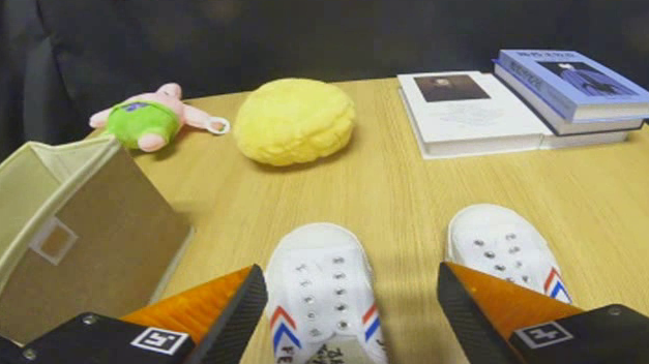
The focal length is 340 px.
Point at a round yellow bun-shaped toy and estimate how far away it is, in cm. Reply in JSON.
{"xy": [292, 127], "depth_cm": 37.7}
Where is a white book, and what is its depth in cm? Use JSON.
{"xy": [471, 119], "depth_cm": 43.5}
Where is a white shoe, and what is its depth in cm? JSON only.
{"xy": [494, 241], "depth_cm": 23.0}
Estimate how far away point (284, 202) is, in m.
0.375
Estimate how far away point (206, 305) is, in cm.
10.5
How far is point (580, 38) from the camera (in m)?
0.696
